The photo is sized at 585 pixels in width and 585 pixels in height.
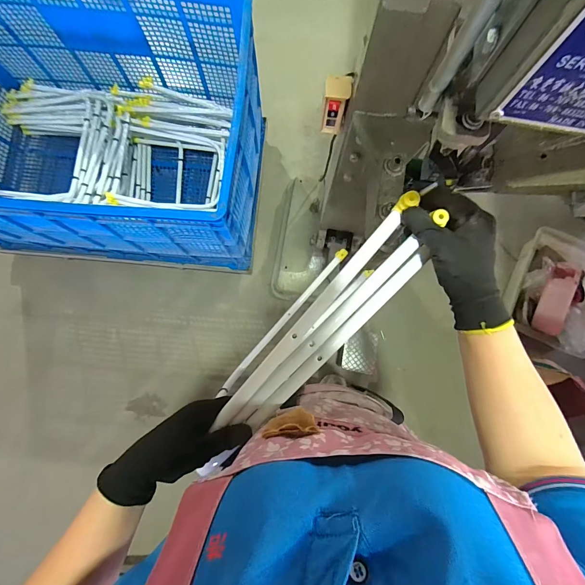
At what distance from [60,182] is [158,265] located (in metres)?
0.62

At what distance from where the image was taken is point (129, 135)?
125.5cm

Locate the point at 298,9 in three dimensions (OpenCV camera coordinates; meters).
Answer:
(0.022, -1.032, 1.201)

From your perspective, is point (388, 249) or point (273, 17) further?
point (273, 17)

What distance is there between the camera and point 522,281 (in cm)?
138.0

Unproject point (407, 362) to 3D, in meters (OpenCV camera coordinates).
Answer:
(0.524, 0.323, 1.453)

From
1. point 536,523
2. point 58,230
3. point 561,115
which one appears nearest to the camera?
point 561,115

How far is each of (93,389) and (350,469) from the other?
4.670 feet

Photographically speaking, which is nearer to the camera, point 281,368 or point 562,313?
point 281,368

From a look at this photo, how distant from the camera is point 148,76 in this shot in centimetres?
121.2

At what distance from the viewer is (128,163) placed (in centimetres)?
131.6

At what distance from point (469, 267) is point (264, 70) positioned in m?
1.42

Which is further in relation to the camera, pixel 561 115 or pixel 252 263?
pixel 252 263

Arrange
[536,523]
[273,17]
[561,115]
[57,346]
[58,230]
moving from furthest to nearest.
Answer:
1. [57,346]
2. [273,17]
3. [58,230]
4. [536,523]
5. [561,115]

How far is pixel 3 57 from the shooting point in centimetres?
117.4

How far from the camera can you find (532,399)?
30.8cm

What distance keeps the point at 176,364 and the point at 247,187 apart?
31.02 inches

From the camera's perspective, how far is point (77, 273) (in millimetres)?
1479

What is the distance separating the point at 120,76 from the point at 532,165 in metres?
1.49

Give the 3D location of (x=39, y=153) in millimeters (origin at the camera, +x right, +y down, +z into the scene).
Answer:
(-1098, -600, 1429)

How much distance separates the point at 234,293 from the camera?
1.43 meters

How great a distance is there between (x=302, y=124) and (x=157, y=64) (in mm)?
600

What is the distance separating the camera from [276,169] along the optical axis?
1.48 metres
